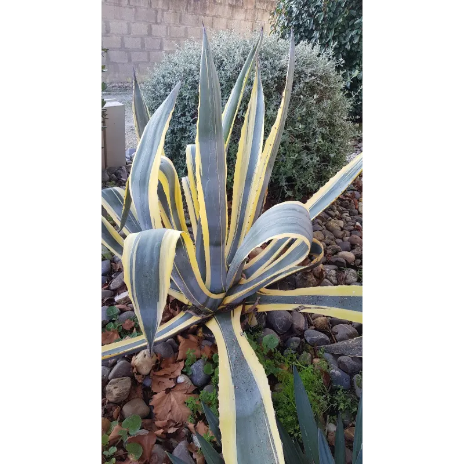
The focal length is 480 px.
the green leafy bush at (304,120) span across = 1.19m
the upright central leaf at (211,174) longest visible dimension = 0.84m
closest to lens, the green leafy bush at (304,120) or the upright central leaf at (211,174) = The upright central leaf
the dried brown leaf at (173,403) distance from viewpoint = 1.64m
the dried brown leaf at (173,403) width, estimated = 0.17m
